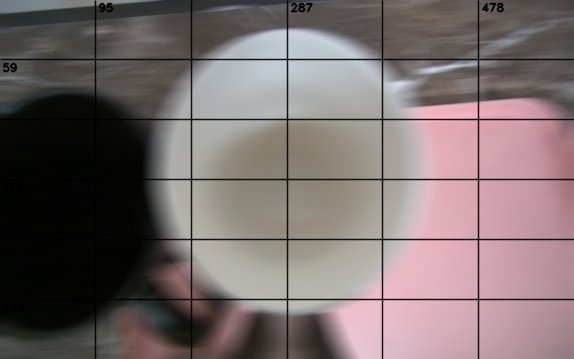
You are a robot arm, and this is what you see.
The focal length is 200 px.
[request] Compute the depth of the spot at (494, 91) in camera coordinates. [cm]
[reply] 19.1 cm.
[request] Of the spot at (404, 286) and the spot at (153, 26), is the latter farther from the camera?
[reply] Yes.
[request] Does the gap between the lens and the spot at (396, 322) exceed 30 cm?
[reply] No.
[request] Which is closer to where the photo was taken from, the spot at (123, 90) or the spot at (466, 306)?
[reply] The spot at (466, 306).
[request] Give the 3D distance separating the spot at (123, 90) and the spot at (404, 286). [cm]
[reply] 30.4 cm.
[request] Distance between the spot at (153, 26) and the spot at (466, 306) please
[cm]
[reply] 37.3 cm.
